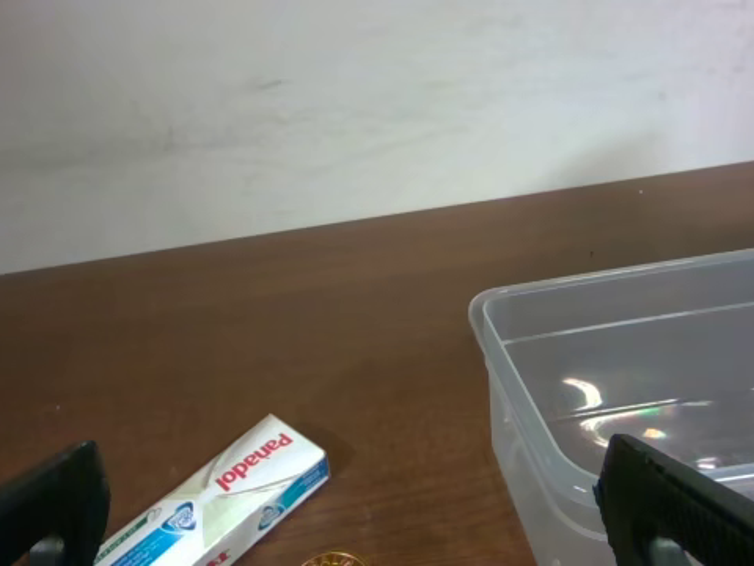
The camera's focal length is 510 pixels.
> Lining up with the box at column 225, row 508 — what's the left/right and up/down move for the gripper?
left: 6.7 cm, down: 14.1 cm
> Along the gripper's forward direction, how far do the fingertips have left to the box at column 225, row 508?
approx. 10.9 cm
